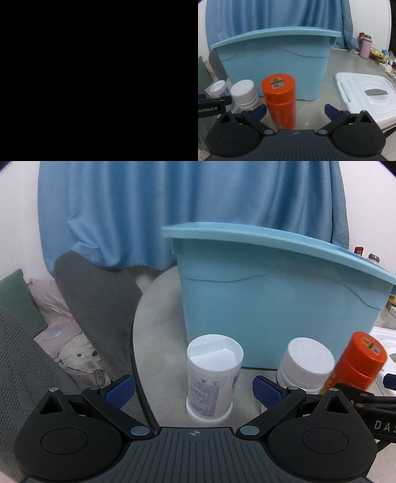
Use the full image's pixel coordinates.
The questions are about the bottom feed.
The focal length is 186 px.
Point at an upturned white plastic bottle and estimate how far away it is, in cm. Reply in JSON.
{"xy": [213, 379], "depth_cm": 13.4}
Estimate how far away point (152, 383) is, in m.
0.223
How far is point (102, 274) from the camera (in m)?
0.652
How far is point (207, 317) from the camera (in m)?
0.200
